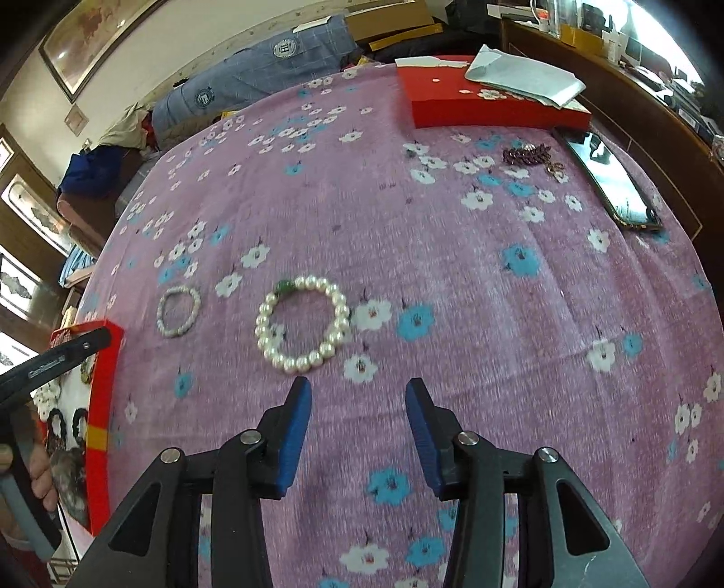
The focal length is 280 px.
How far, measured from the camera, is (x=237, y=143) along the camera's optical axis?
362 millimetres

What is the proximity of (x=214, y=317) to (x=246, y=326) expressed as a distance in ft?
0.13

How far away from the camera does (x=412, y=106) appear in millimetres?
234

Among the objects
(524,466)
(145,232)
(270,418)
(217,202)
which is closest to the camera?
(524,466)

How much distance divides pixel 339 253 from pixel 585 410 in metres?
0.20

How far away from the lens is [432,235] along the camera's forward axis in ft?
0.62

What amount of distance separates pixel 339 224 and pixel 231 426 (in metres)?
0.17

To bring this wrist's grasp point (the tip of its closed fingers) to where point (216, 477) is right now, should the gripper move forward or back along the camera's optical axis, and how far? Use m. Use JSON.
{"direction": "back", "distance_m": 0.073}

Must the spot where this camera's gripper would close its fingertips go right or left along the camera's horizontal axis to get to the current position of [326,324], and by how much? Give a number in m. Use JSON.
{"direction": "left", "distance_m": 0.021}

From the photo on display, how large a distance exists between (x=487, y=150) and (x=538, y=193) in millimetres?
73

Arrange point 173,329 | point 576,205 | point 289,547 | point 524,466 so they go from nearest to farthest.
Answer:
1. point 524,466
2. point 289,547
3. point 576,205
4. point 173,329

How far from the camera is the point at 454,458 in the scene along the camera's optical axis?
0.07m

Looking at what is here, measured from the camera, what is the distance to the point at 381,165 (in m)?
0.24

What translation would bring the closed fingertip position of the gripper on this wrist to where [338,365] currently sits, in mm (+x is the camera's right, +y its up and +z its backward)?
(-13, 4, -39)

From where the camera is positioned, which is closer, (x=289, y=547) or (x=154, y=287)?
(x=289, y=547)

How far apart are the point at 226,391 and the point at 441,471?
16.3 cm

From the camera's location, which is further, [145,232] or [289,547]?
[145,232]

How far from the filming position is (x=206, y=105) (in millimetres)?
1106

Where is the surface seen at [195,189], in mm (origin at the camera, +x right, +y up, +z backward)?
(-237, 180, -329)

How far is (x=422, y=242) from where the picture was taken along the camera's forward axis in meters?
0.19

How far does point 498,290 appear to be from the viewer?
162 mm

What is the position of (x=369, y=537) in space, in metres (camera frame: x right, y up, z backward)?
(0.007, -0.127, -0.118)

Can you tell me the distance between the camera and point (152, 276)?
0.27 m

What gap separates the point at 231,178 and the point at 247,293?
20.1cm

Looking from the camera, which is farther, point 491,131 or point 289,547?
point 491,131

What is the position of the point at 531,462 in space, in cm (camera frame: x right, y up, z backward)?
(5.4, -4.7, -6.5)

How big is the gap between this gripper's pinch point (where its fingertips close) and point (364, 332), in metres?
0.05
